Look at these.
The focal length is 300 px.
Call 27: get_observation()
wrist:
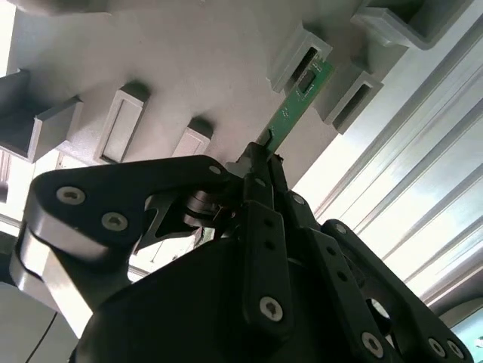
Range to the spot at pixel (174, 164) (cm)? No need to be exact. Roughly 11cm.
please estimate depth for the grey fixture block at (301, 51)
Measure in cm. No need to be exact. Its depth is about 16cm.
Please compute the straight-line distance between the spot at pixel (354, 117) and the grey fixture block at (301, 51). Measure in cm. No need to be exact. About 5cm apart.
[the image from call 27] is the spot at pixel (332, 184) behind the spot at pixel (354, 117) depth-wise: Yes.
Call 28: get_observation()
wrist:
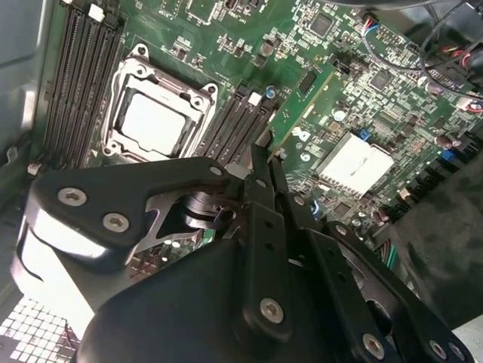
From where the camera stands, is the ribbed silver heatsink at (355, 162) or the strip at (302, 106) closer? The strip is nearer.
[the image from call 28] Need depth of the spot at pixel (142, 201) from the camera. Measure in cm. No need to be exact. 9cm, roughly.
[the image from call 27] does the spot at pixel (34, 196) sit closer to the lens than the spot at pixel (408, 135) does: Yes.
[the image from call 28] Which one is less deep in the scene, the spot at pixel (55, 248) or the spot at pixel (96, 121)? The spot at pixel (55, 248) sits closer.
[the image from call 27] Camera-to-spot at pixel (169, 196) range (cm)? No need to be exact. Roughly 10cm.
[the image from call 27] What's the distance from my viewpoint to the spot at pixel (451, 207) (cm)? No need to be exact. Maybe 24cm.
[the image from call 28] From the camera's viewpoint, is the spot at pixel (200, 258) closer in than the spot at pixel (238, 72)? Yes.
